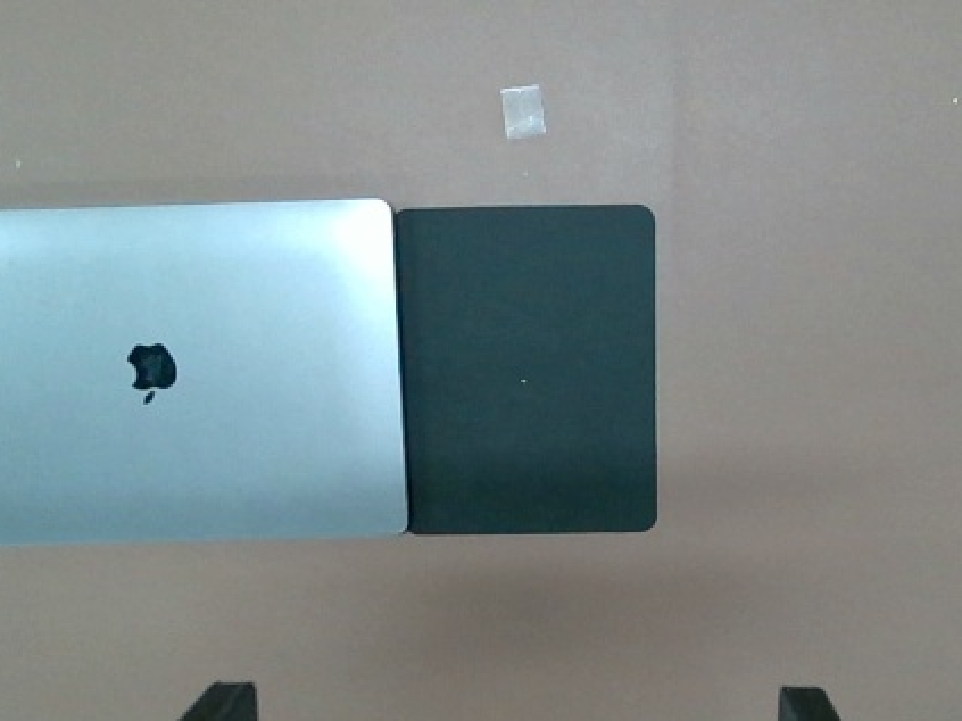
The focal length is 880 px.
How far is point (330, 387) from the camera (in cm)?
53.0
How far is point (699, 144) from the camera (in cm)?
52.9
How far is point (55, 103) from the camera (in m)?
0.523
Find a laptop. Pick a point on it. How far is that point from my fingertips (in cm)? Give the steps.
Where the fingertips would meet: pixel (520, 707), depth ≈ 16.4 cm
Laptop: pixel (167, 369), depth ≈ 52.7 cm
Forward = object depth − fingertip depth = 52.7 − 16.4 = 36.3 cm
Right of the fingertips ≈ -23.5 cm
Down from the fingertips ≈ -6.5 cm
Distance = √(forward² + right² + down²) = √(36.3² + (-23.5)² + (-6.5)²) = 43.7 cm
